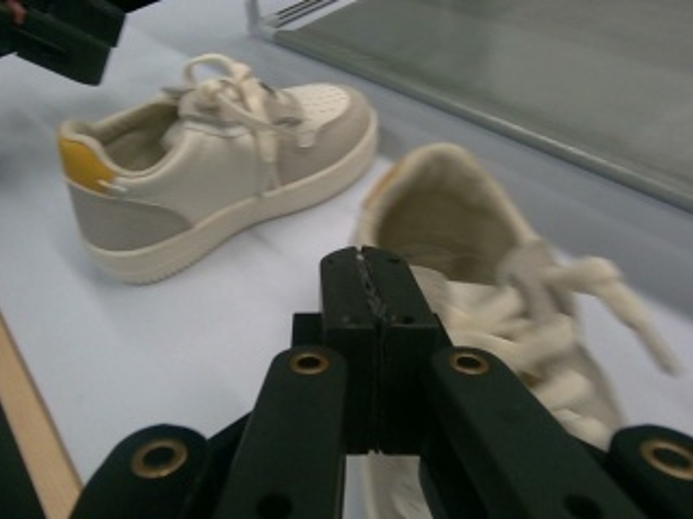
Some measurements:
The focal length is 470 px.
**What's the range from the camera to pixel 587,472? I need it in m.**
I'd estimate 0.05 m.

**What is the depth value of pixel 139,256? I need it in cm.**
The camera is 21 cm from pixel 139,256.

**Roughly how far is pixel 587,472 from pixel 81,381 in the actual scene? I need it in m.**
They're about 0.20 m apart.

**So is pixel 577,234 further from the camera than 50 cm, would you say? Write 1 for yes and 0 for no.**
0

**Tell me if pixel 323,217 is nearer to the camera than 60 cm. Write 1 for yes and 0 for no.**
1

